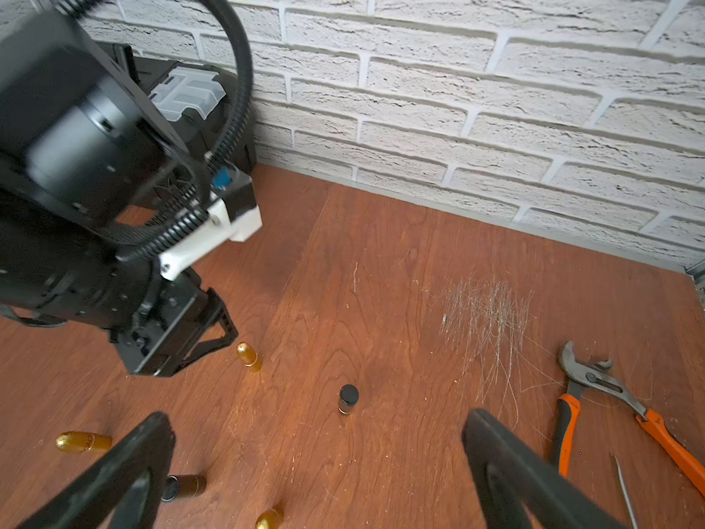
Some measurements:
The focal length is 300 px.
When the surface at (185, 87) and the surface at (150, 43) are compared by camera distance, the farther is the surface at (150, 43).
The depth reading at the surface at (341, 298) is 46.2 centimeters.
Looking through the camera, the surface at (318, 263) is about 49.1 centimeters away.
